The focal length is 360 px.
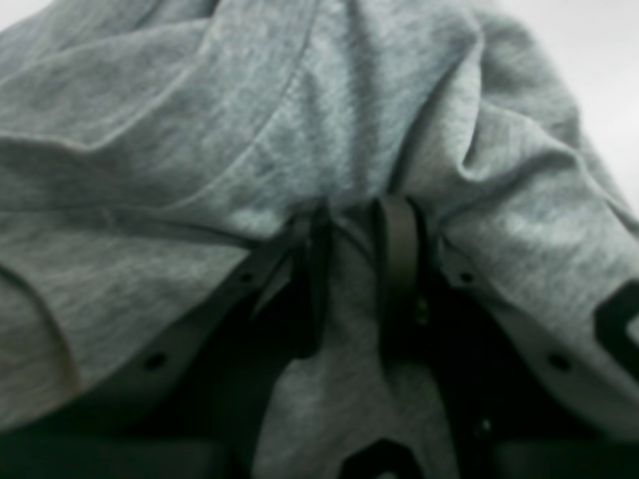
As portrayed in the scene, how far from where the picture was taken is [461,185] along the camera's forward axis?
102 mm

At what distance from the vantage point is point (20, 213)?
12.8 centimetres

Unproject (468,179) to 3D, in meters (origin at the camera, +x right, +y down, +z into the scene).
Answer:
(0.043, -0.017, 0.100)

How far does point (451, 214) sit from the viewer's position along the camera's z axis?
0.107 metres

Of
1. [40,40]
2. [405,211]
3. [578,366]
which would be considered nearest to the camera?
[578,366]

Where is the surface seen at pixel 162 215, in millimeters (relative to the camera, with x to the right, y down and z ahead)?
(-48, -8, 119)

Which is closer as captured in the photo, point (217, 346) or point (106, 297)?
point (217, 346)

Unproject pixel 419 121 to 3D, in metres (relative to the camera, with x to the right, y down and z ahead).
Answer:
(0.031, -0.037, 0.109)

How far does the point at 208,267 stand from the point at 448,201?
0.076m

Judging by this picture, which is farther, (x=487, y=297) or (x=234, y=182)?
(x=234, y=182)

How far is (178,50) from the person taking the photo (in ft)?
0.385

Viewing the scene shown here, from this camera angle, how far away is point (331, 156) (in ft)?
0.373

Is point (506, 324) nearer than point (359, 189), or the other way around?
point (506, 324)

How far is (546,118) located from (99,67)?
0.139m

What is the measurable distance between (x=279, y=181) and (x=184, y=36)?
0.175 ft

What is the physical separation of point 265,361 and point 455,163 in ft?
0.241

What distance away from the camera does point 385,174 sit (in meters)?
0.112

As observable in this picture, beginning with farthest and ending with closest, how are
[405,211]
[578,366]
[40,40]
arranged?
[40,40]
[405,211]
[578,366]

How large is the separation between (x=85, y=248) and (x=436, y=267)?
0.355 feet

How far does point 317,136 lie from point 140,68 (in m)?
0.059

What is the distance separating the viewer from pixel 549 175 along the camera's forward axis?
0.327ft

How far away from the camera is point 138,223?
12.2 centimetres

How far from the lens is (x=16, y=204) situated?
0.415ft
